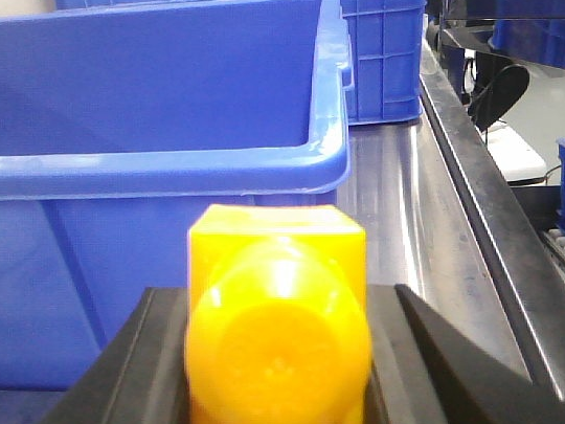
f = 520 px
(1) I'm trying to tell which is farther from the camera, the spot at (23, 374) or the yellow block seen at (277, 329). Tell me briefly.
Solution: The spot at (23, 374) lies farther out.
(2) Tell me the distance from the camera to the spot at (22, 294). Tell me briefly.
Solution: I'd estimate 283 millimeters.
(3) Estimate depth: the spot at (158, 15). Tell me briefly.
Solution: The camera is 514 millimeters from the spot at (158, 15).
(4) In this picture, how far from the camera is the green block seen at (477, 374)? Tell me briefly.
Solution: The camera can't see the green block from here.
